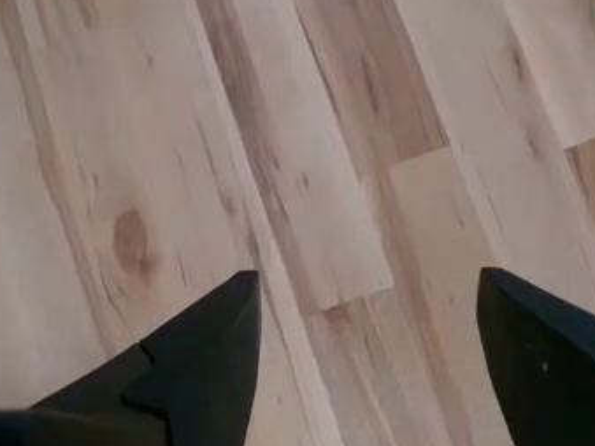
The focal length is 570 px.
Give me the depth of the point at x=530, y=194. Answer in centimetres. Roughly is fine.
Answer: 24 centimetres.
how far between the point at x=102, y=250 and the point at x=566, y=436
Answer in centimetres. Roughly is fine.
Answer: 24 centimetres.
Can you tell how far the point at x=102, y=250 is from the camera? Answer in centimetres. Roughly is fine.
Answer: 28 centimetres.
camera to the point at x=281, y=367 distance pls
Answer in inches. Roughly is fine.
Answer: 10 inches.
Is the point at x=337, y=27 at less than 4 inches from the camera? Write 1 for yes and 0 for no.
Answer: 0
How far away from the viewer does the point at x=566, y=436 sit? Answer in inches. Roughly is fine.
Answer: 3 inches.
